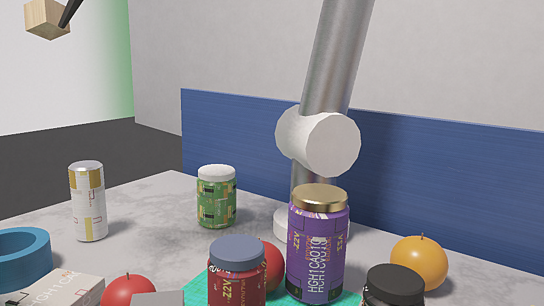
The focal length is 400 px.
**Question:** Is the jar at (393, 286) further away from the camera than the cube at (45, 19)?
Options: Yes | No
**Answer:** No

**Question:** Say how far the jar at (393, 286) is from the cube at (45, 19).
Options: 48.8 cm | 100.3 cm
**Answer:** 48.8 cm

**Question:** how about point (288, 198), is it farther than 70 cm from the camera
Options: Yes | No
**Answer:** Yes

